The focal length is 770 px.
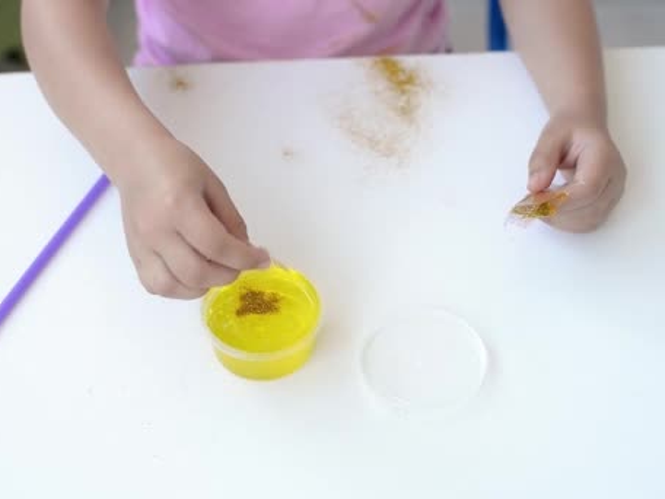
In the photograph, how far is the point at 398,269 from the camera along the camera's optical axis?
61 centimetres

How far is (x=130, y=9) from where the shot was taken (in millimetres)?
1712

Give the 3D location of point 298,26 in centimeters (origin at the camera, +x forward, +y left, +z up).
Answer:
(82, 4, 24)

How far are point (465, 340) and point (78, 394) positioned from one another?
28 cm

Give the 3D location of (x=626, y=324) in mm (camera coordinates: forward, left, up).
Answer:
(588, -219, -56)

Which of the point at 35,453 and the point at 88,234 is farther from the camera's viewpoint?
the point at 88,234

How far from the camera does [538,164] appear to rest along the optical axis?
2.04 ft

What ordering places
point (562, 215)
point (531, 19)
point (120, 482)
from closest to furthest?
point (120, 482)
point (562, 215)
point (531, 19)

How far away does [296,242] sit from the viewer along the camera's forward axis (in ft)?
2.05

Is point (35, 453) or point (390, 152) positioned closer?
point (35, 453)

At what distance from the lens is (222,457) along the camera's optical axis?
1.68 ft

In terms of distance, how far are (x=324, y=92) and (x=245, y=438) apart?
0.34 metres

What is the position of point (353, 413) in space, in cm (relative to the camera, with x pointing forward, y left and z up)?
(54, -1, -11)

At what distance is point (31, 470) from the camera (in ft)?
1.66

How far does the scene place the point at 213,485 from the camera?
1.65ft

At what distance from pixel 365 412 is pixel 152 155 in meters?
0.24

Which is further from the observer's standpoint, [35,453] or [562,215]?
[562,215]

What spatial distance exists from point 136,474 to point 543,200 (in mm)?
362

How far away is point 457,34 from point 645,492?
133cm

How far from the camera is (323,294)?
60 cm

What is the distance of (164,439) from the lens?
1.70ft

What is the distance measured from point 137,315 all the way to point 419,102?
328mm

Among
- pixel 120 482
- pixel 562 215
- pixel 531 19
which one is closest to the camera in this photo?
pixel 120 482
